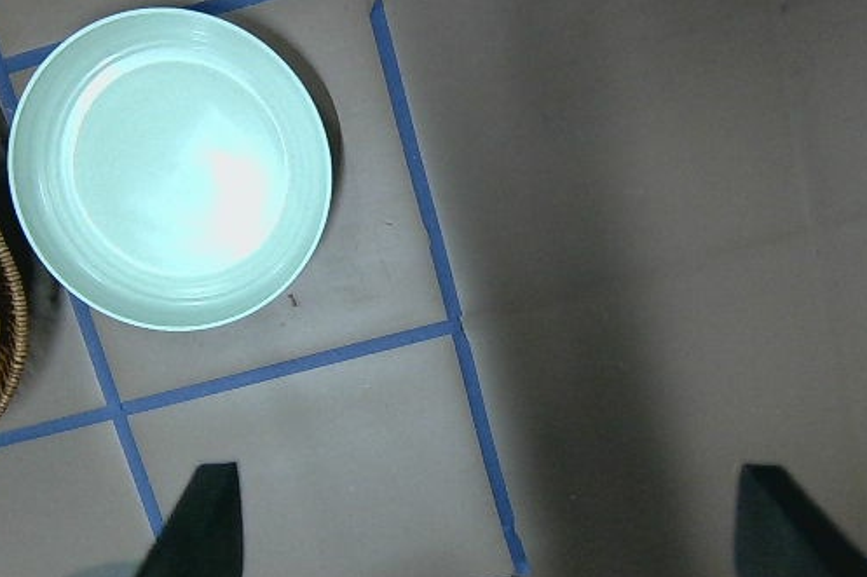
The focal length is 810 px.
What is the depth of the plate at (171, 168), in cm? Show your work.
Actual size: about 19.8 cm
Opposite edges: (96, 22), (243, 316)
Size in pixels = sqrt((243 - 96)^2 + (316 - 22)^2) = 329 px
Depth = focal length * actual size / size in pixels = 810 * 19.8 / 329 = 48.7 cm
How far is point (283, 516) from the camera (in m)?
0.554
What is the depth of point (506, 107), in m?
0.507
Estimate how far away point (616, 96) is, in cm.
50.7
